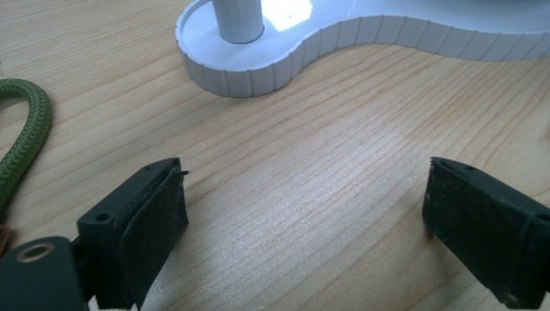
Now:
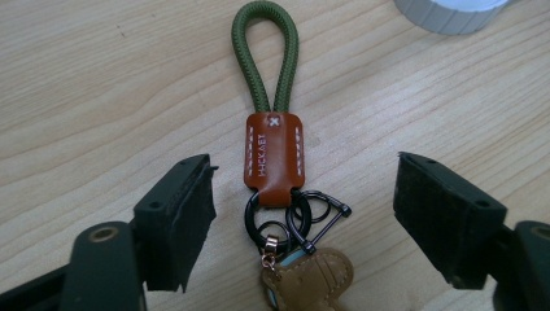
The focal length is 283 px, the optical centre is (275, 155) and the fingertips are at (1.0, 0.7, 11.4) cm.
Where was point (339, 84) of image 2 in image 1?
[91, 170]
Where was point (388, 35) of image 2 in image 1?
[169, 105]
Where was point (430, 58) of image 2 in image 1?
[214, 127]
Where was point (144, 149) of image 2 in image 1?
out of view
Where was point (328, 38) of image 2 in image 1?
[95, 114]
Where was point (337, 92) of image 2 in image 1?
[86, 182]
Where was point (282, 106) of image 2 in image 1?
out of view
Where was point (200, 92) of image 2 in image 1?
out of view
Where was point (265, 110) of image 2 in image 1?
out of view
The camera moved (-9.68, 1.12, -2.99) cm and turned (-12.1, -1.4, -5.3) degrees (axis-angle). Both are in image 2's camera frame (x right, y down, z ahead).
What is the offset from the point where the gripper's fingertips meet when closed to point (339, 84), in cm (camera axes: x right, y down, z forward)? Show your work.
In image 1: (91, 170)
Lens distortion: small
Corrected for the turn = (91, 170) rotated by (12.1, 1.4, 5.3) degrees = (100, 93)
Disparity in x = 100 - 339 = -239 px
Pixels from centre = 100 - 275 = -175 px
Depth = (focal length * move right - pixels from centre * move ahead) / disparity = (283 * (-9.68) - (-175) * (-2.99)) / (-239) = (-2739.44 - 523.25) / (-239) = -3262.69 / (-239) = 13.7 cm
Right of the camera = (x - centre x) * depth / focal length = (339 - 275) * 13.7 / 283 = 3.1 cm
Down from the camera = (y - centre y) * depth / focal length = (84 - 155) * 13.7 / 283 = -3.4 cm
From the fingertips = (right, down, depth) - fingertips = (3.1, -3.4, 13.7) - (1.0, 0.7, 11.4) = (2.1, -4.1, 2.3) cm
Between the fingers? no
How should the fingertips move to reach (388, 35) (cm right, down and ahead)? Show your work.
In image 1: (169, 105)
Lens distortion: small
Corrected for the turn = (169, 105) rotated by (12.1, 1.4, 5.3) degrees = (178, 31)
Disparity in x = 178 - 388 = -210 px
Pixels from centre = 178 - 275 = -97 px
Depth = (focal length * move right - pixels from centre * move ahead) / disparity = (283 * (-9.68) - (-97) * (-2.99)) / (-210) = (-2739.44 - 290.03) / (-210) = -3029.47 / (-210) = 14.4 cm
Right of the camera = (x - centre x) * depth / focal length = (388 - 275) * 14.4 / 283 = 5.7 cm
Down from the camera = (y - centre y) * depth / focal length = (35 - 155) * 14.4 / 283 = -6.1 cm
From the fingertips = (right, down, depth) - fingertips = (5.7, -6.1, 14.4) - (1.0, 0.7, 11.4) = (4.7, -6.8, 3.0) cm
Between the fingers? no
